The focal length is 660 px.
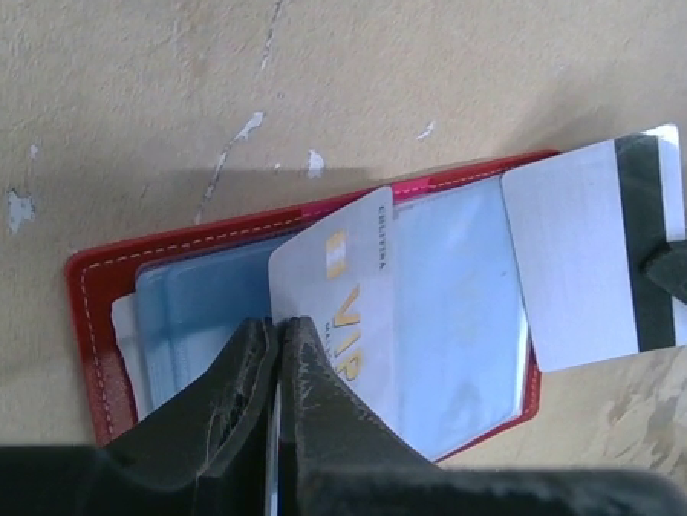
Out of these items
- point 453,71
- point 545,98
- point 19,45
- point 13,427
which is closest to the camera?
point 19,45

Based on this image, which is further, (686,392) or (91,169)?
(686,392)

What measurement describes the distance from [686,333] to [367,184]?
0.131m

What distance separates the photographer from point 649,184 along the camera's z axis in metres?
0.206

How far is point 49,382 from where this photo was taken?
0.148 m

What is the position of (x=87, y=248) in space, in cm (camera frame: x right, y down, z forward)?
(-5.6, -0.2, 14.2)

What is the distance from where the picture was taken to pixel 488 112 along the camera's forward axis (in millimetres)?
196

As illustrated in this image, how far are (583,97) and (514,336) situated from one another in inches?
3.29

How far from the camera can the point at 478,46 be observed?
185mm

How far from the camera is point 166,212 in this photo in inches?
5.89

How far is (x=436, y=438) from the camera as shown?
223mm

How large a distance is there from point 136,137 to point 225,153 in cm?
2.2

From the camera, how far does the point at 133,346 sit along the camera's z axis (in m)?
0.152

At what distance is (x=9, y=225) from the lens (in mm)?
131

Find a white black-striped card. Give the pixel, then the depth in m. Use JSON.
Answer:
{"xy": [592, 247], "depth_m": 0.216}

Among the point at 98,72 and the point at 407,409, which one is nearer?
the point at 98,72

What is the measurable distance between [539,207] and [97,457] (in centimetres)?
19.4

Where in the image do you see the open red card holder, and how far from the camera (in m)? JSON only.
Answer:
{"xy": [92, 293], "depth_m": 0.144}

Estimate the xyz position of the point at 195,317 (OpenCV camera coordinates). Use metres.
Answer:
(-0.036, 0.014, 0.156)

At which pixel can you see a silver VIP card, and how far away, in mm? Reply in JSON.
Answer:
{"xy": [346, 293], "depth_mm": 173}
